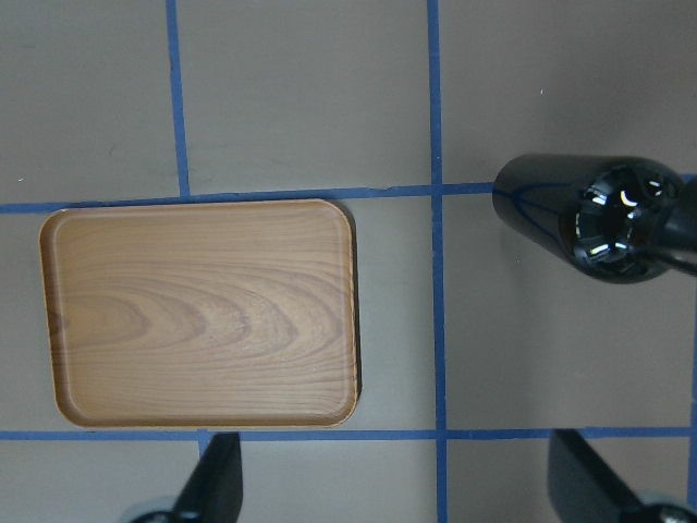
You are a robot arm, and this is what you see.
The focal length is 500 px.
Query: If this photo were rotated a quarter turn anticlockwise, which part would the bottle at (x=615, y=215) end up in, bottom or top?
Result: top
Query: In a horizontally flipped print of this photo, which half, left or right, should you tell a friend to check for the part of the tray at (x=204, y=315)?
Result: right
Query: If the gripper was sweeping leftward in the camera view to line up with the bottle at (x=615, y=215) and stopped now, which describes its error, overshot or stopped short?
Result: overshot
